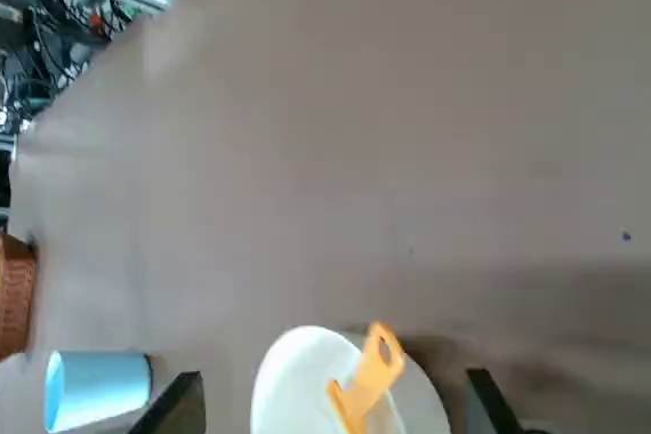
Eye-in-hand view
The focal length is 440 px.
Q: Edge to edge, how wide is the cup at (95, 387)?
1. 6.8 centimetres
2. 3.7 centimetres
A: 1.
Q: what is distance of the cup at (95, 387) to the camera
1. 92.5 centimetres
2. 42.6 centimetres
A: 2.
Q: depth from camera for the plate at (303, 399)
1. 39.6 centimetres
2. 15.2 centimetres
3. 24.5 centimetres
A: 3.
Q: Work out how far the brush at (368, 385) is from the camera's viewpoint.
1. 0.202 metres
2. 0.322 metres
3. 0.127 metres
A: 1.
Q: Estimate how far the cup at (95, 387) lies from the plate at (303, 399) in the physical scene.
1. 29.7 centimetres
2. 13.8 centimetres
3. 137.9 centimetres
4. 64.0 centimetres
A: 1.
